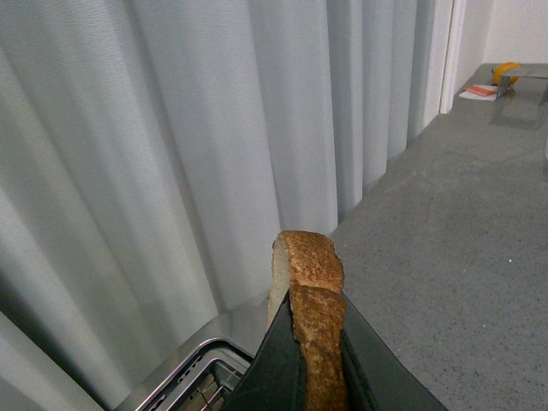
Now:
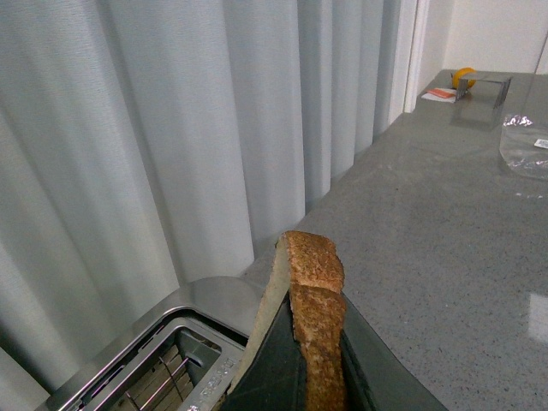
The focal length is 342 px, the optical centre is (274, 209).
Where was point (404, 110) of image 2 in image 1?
[440, 111]
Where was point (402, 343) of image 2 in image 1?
[436, 365]
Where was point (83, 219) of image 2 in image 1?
[126, 244]
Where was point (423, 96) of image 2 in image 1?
[461, 95]
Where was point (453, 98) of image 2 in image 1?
[494, 96]
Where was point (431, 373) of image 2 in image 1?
[466, 398]
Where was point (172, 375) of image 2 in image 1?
[208, 402]
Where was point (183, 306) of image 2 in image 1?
[219, 337]
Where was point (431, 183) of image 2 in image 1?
[468, 191]
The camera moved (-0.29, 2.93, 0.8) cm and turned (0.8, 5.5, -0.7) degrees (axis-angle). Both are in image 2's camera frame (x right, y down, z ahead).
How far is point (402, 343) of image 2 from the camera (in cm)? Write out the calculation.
Same point in image 1: (436, 365)
Lens distortion: small
Without the rotation = (436, 365) rotated by (-0.8, -5.5, 0.7) degrees = (396, 366)
Disparity in y = 366 - 343 = 23 px
Pixels from centre = 366 - 209 = 157 px
Depth = (focal length * move down - pixels from centre * move ahead) / disparity = (342 * 2.93 - 157 * 0.8) / 23 = (1002.06 - 125.6) / 23 = 876.46 / 23 = 38.1 cm
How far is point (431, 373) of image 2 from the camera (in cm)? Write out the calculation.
Same point in image 1: (466, 398)
Lens distortion: small
Without the rotation = (466, 398) rotated by (-0.8, -5.5, 0.7) degrees = (424, 397)
Disparity in y = 397 - 373 = 24 px
Pixels from centre = 397 - 209 = 188 px
Depth = (focal length * move down - pixels from centre * move ahead) / disparity = (342 * 2.93 - 188 * 0.8) / 24 = (1002.06 - 150.4) / 24 = 851.66 / 24 = 35.5 cm
